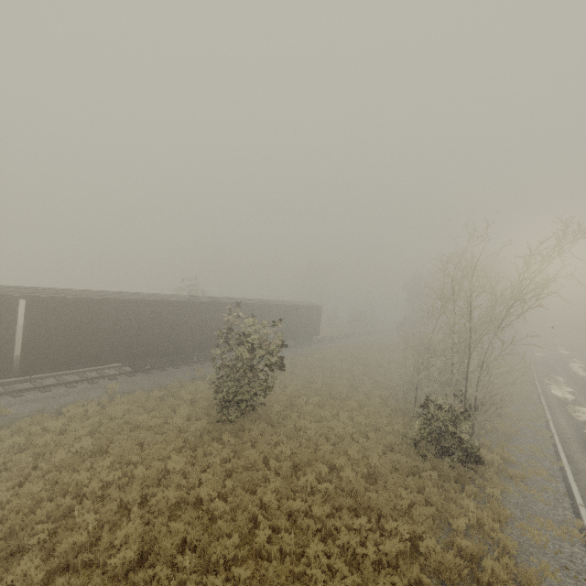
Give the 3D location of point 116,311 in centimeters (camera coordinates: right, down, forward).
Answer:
(-971, 103, 1614)

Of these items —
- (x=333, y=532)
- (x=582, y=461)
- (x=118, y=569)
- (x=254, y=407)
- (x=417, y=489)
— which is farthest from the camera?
(x=582, y=461)

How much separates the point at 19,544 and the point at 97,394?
29.3 feet

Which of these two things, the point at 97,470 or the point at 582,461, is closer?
the point at 97,470

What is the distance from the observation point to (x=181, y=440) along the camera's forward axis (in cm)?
1170

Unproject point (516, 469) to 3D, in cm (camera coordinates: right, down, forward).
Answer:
(977, 769, 1278)

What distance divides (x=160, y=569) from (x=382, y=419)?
11999 millimetres

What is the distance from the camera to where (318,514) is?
8656mm

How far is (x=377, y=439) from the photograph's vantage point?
45.1 ft

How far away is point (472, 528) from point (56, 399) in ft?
58.2

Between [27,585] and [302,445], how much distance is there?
30.0 feet

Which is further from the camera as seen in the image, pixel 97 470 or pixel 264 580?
pixel 97 470

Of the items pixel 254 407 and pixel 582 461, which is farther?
pixel 582 461

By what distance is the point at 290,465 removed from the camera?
11.3 metres

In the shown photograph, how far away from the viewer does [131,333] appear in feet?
55.6

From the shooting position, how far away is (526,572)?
7.35m

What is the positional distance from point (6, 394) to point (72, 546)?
10529mm

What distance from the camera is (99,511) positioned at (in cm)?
812

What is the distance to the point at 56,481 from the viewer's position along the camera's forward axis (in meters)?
9.15

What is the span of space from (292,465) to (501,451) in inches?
391

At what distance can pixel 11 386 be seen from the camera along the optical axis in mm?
14445

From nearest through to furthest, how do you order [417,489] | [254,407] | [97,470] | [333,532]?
[333,532] < [97,470] < [417,489] < [254,407]
